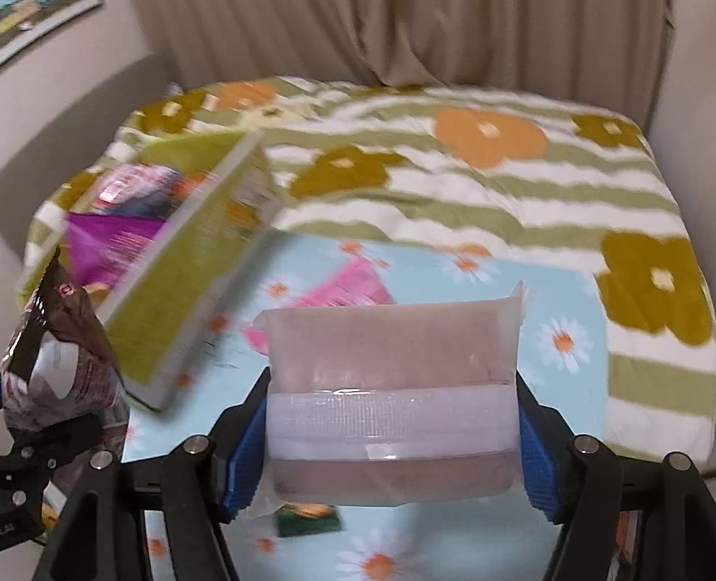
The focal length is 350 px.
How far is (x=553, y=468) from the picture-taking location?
0.06 m

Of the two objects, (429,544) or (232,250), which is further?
(232,250)

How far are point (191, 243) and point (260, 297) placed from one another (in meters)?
0.09

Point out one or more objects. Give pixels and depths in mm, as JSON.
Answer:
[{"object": "marshmallow bag", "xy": [342, 288], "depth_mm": 246}, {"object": "pink wafer pack", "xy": [391, 391], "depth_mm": 89}, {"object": "small cracker packet", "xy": [311, 519], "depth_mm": 200}]

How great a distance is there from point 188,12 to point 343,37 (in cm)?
65.5

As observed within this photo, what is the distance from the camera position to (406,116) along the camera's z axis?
2.561ft

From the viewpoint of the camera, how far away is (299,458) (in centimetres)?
8.3

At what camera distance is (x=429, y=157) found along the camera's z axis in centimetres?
68.6

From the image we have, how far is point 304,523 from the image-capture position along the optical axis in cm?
19.9

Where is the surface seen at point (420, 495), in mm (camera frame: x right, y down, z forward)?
(16, 56, 82)

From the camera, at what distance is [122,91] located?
3.199 ft

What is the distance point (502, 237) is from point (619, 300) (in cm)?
21.8

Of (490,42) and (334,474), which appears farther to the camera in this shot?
(490,42)

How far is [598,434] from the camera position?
0.19m

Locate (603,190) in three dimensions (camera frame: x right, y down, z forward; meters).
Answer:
(0.468, -0.193, 0.532)

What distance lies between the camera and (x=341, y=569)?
175 millimetres

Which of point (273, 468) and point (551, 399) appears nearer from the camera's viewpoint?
point (273, 468)

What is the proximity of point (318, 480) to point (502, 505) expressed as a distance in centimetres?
16.6
